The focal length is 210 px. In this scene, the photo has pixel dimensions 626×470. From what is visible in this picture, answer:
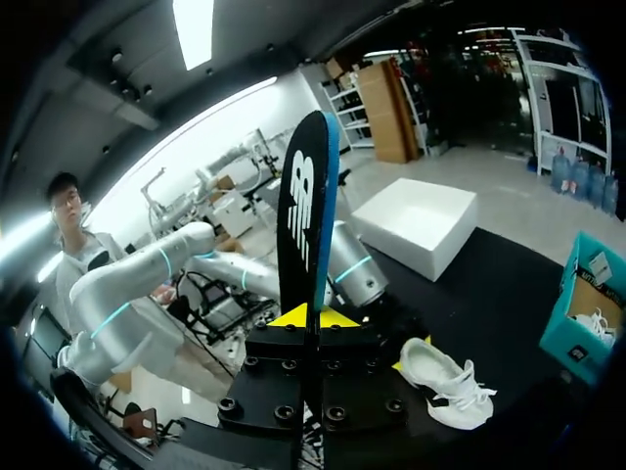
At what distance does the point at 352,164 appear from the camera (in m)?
4.146

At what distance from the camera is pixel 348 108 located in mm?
4155

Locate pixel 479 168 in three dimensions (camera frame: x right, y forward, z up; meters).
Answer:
(2.223, 2.020, 0.818)

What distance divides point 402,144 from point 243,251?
301.4 centimetres

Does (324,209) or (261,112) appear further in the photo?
(261,112)

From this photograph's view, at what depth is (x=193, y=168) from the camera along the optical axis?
3784mm

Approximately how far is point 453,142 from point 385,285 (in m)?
3.792

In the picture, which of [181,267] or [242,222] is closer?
[181,267]

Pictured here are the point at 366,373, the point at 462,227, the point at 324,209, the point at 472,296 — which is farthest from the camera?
the point at 462,227

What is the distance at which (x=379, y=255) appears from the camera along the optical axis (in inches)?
29.45

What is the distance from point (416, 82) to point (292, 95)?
2888mm

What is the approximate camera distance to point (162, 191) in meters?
3.605

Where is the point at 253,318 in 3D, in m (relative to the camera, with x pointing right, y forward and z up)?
(-0.568, 1.792, -0.842)

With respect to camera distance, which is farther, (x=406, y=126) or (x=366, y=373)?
(x=406, y=126)

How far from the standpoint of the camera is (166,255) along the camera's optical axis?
408 millimetres

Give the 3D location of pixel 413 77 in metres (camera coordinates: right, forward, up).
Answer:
(1.545, 2.286, 2.355)

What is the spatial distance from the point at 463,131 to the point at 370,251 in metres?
4.218

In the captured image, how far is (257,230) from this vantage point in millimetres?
3559

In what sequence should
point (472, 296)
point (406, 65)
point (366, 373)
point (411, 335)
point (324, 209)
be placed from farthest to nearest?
1. point (406, 65)
2. point (472, 296)
3. point (411, 335)
4. point (324, 209)
5. point (366, 373)

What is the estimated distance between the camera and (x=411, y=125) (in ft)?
9.161

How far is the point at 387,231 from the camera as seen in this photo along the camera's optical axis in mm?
619

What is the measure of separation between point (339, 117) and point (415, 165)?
8.581 ft

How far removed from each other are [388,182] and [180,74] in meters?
4.263
